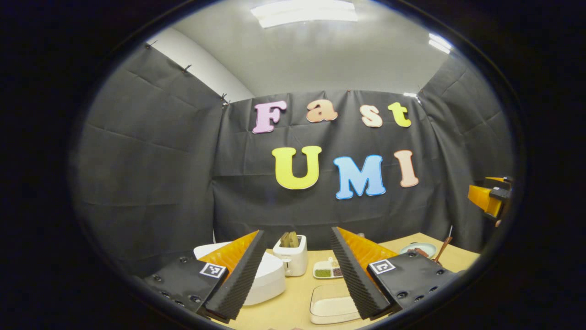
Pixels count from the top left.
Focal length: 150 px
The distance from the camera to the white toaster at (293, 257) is 510 mm.
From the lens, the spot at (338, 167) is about 964 mm away.
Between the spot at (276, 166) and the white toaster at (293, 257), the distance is 690 mm.
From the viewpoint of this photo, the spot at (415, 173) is 795 mm away.
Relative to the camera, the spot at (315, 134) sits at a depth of 1055 mm.
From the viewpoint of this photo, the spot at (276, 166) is 1028 mm away.
